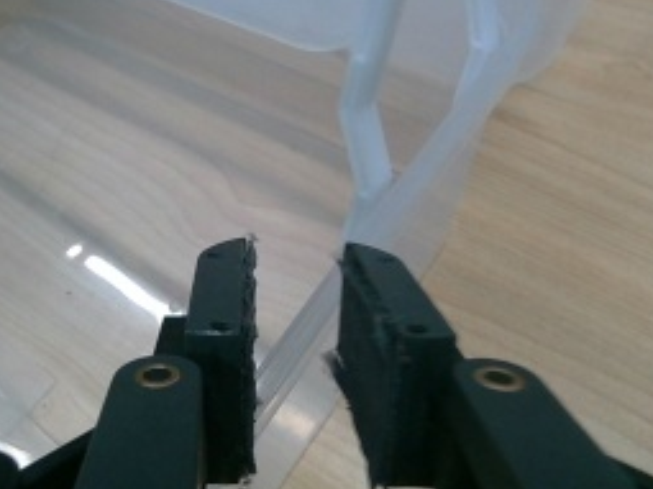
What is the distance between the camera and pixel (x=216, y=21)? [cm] The camera is 32.5cm from pixel (x=216, y=21).
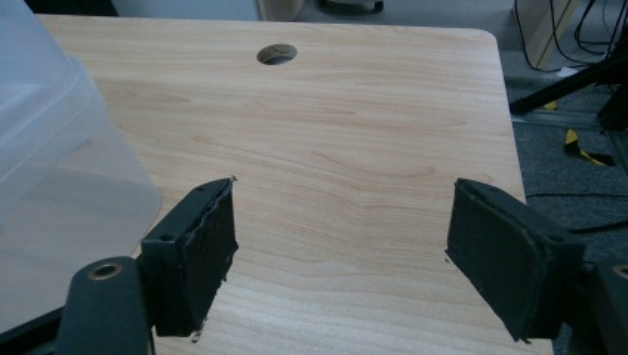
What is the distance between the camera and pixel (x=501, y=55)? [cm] The camera is 135.9cm from pixel (x=501, y=55).
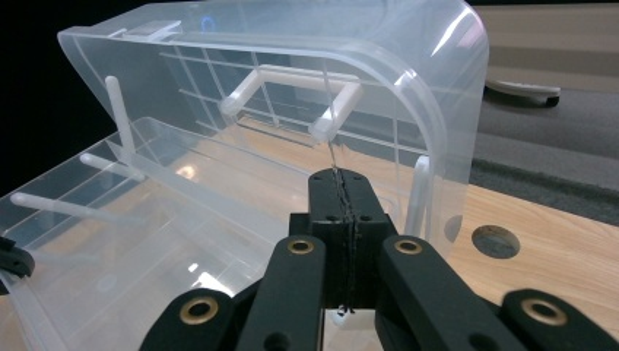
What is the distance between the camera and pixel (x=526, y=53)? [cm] The camera is 112.1cm from pixel (x=526, y=53).
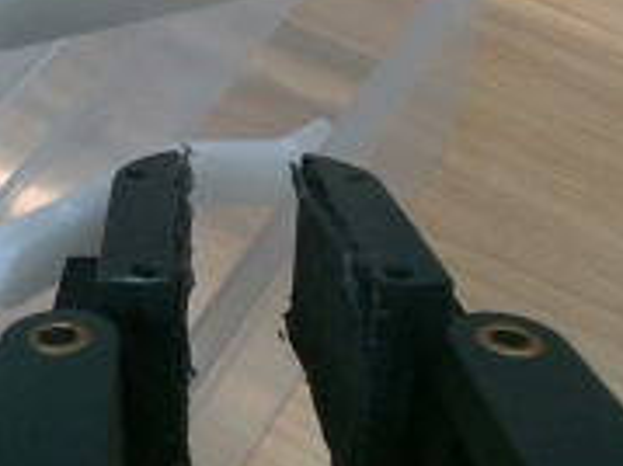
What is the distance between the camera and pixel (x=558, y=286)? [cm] The camera is 21.8cm from pixel (x=558, y=286).
